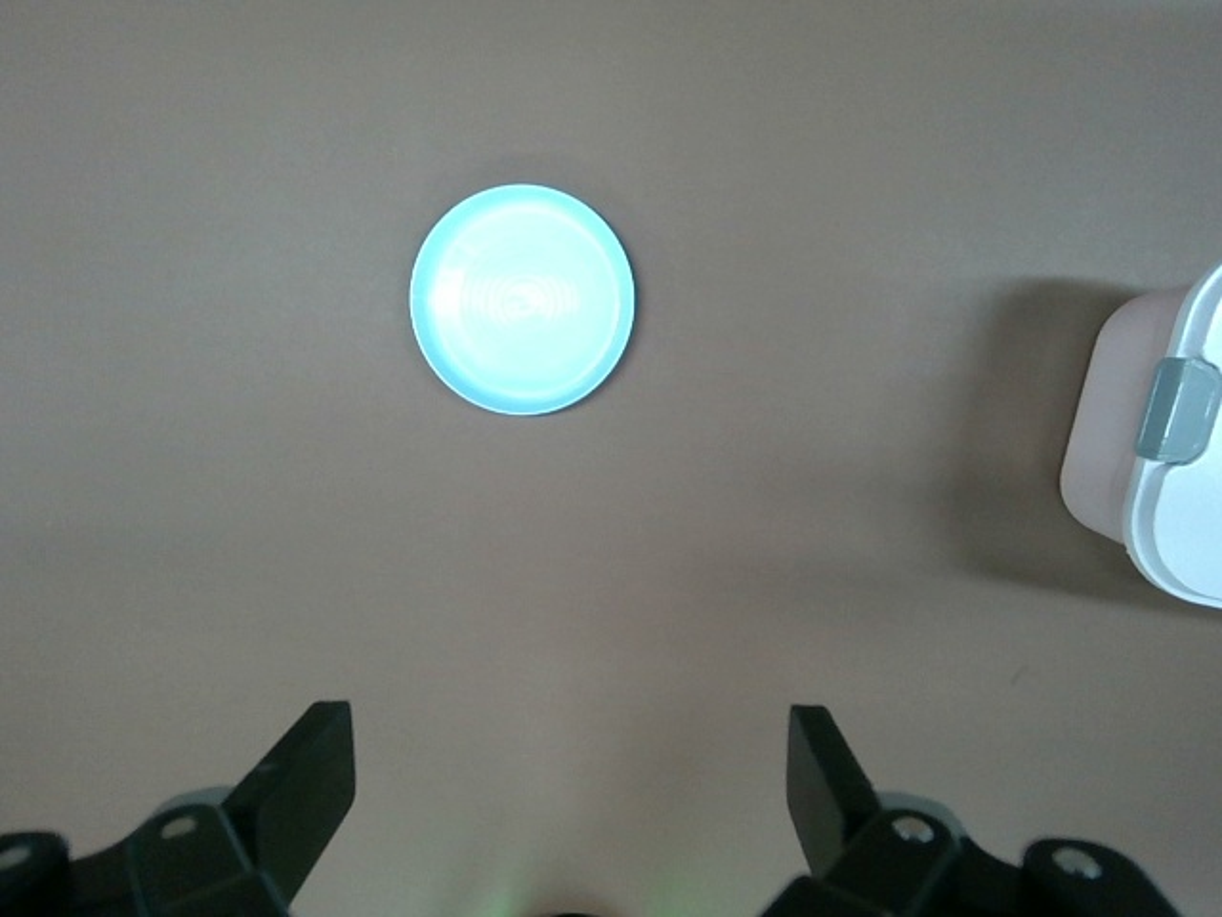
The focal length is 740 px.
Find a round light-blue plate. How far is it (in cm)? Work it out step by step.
Location: (520, 298)
Opposite edges: (420, 248), (625, 351)
Apparent size = √((625 − 420)² + (351 − 248)²) = 229 px
True size ≈ 18.7 cm
Depth = focal length × true size ÷ apparent size = 740 × 18.7 ÷ 229 = 60.4 cm
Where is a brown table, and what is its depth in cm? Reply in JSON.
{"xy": [231, 575], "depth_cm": 66.8}
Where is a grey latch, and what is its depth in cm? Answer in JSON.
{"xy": [1179, 409], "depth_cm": 45.6}
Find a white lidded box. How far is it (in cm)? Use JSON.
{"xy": [1184, 518], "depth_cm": 46.8}
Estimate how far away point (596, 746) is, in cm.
67.5
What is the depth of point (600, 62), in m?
0.592
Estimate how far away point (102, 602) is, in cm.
67.8
